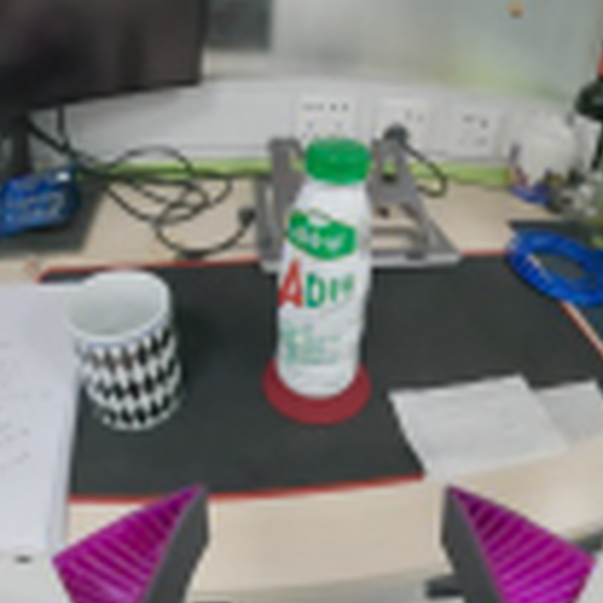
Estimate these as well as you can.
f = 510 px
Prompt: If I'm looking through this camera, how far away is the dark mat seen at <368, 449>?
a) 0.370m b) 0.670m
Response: a) 0.370m

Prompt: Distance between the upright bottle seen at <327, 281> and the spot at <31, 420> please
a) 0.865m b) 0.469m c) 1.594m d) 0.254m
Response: d) 0.254m

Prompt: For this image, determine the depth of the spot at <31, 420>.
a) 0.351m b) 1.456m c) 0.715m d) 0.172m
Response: a) 0.351m

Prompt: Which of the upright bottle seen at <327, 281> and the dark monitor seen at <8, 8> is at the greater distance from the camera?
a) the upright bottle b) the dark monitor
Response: b) the dark monitor

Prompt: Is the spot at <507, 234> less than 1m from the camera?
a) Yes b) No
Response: a) Yes

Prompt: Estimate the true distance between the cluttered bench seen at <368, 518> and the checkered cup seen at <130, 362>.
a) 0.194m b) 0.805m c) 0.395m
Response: a) 0.194m

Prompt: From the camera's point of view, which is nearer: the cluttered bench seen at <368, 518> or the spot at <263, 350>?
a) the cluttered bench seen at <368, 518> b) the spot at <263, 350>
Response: a) the cluttered bench seen at <368, 518>

